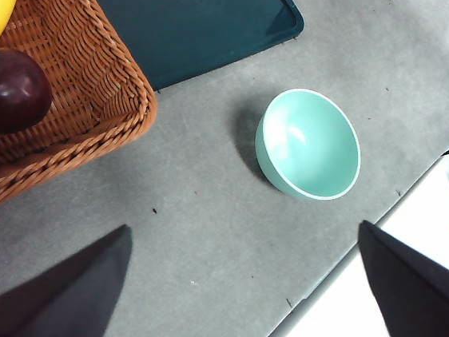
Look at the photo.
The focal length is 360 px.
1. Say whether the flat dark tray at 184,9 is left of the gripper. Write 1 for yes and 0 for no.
1
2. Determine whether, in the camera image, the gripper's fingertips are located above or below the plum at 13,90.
In the camera image, the gripper's fingertips are below the plum at 13,90.
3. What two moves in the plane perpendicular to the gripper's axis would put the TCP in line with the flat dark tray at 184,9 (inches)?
You'd move 2.8 inches to the left and 2.8 inches up.
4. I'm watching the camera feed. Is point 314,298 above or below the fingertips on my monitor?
Point 314,298 appears below the fingertips in the image.
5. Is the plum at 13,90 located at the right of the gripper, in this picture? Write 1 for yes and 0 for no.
0
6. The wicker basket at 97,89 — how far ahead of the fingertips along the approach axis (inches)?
Approx. 8.2 inches.
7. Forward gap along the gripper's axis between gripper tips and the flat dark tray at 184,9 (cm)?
34.2 centimetres from the fingertips.
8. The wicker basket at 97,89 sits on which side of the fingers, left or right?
Going by the photo, left.
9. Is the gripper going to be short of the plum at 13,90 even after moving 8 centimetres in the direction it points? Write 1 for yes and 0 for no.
1
